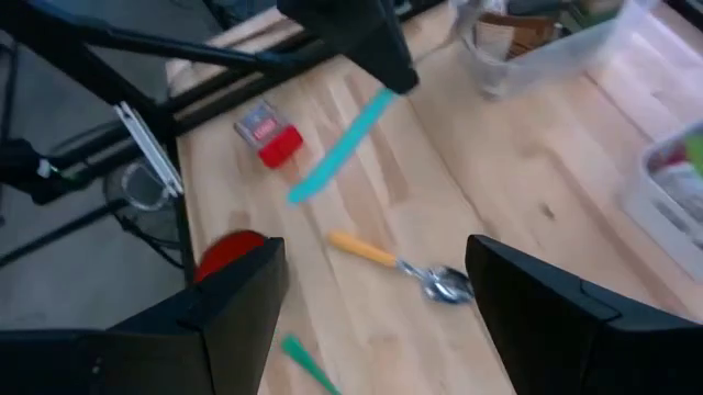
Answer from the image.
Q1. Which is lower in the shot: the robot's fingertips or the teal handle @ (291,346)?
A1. the teal handle @ (291,346)

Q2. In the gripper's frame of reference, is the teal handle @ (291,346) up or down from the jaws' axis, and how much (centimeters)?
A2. down 26.2

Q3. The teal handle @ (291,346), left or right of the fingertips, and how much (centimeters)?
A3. left 8.0

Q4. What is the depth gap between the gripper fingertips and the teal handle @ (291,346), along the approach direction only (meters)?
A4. 0.240

